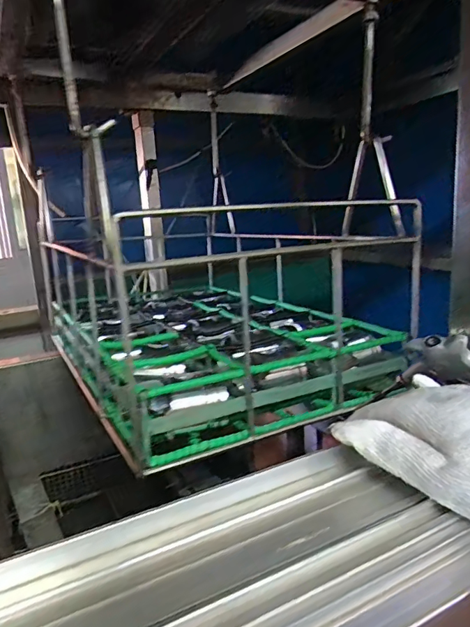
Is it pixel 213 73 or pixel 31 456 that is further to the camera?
pixel 31 456

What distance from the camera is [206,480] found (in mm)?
1287

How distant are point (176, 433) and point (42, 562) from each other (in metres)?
0.412

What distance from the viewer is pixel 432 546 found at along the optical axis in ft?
0.861

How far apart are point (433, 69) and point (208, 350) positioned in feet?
1.718

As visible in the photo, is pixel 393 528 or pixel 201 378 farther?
pixel 201 378

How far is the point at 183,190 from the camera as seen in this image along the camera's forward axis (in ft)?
5.497

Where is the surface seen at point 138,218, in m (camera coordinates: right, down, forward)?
(-0.329, -0.324, 1.587)

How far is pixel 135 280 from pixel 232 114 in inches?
27.04

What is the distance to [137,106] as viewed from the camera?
146.0 centimetres

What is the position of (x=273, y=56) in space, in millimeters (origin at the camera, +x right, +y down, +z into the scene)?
(89, -600, 1088)

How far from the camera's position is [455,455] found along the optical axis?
0.876 ft

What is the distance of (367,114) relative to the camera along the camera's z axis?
807mm

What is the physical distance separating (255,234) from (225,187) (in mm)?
196

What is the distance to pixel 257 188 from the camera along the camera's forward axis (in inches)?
50.13

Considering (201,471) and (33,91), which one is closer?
(33,91)

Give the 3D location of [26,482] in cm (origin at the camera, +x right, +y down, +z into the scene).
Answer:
(-61.9, 49.9, 138.1)

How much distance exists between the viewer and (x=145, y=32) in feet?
4.185

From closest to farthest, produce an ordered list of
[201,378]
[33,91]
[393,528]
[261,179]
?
[393,528] < [201,378] < [33,91] < [261,179]

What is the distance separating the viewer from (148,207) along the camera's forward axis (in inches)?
62.68

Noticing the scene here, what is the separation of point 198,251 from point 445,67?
99.1 centimetres

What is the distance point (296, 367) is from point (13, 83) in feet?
3.045

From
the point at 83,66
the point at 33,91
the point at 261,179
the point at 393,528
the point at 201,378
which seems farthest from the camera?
the point at 83,66
